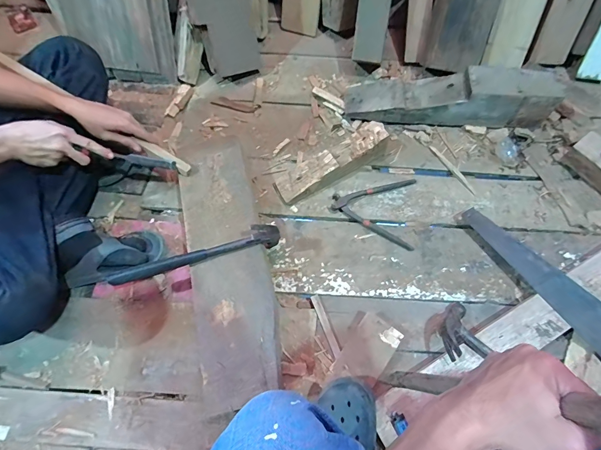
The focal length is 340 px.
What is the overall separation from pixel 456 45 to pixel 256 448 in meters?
0.994

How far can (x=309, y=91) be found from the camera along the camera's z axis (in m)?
0.978

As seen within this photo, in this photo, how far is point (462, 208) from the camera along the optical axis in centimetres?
78.6

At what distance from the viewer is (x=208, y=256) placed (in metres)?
0.687

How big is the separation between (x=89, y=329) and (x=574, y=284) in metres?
1.025

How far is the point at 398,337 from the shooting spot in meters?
0.655

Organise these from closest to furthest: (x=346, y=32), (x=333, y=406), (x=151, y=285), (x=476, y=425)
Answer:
1. (x=476, y=425)
2. (x=333, y=406)
3. (x=151, y=285)
4. (x=346, y=32)

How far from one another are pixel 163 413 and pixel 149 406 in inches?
1.32

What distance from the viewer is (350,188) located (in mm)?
839

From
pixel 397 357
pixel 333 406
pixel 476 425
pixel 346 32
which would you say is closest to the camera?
pixel 476 425

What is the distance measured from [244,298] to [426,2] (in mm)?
940

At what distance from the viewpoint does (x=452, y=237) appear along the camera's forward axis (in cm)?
76.4

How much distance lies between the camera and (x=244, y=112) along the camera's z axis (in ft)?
3.138

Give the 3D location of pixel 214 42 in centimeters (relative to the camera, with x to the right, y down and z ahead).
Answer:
(-22.2, -48.3, 92.3)

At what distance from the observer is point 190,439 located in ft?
2.184

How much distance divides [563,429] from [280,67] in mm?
1049

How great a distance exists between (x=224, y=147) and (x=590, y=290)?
86.4 cm

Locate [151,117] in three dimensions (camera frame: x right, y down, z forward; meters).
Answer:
(-0.405, -0.298, 0.987)

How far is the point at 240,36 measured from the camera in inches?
37.20

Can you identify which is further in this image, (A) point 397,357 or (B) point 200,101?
(B) point 200,101

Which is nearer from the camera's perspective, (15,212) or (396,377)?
(396,377)

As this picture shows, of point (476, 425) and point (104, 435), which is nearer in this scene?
point (476, 425)

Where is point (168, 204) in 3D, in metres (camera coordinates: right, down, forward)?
(-0.316, -0.051, 0.867)
